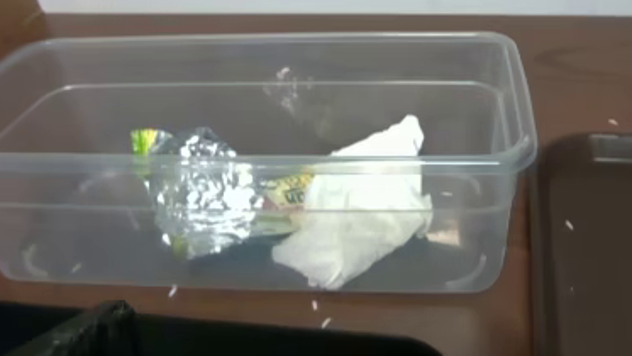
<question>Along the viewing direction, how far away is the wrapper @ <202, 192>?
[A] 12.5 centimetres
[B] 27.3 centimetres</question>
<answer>B</answer>
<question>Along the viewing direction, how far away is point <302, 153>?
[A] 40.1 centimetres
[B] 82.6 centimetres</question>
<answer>A</answer>
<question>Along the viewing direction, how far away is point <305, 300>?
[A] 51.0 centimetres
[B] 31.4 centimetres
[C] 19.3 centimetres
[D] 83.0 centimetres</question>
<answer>B</answer>
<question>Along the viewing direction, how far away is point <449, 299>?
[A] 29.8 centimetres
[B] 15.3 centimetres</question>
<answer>A</answer>
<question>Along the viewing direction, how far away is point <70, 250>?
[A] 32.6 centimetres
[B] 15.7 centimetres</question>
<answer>A</answer>
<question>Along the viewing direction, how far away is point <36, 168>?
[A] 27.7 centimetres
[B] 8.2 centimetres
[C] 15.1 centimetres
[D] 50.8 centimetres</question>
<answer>A</answer>
